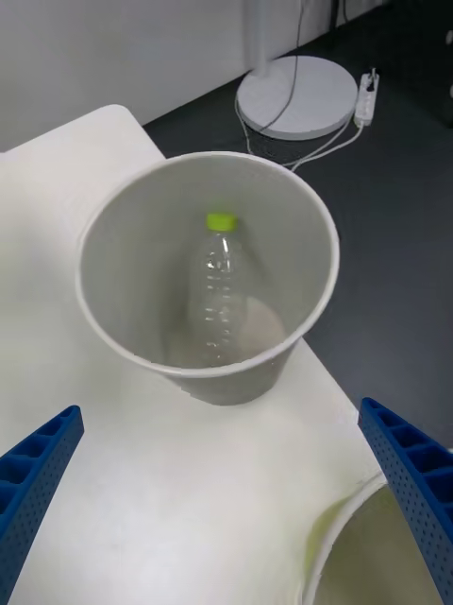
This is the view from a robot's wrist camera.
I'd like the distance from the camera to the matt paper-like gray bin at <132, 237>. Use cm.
36.3 centimeters
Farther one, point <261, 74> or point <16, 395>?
point <261, 74>
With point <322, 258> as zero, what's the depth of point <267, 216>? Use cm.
7.3 centimeters
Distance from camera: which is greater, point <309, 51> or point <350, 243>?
point <309, 51>
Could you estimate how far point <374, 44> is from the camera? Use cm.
192.7 centimeters
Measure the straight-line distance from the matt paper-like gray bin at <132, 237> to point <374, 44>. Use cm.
222.0 centimeters
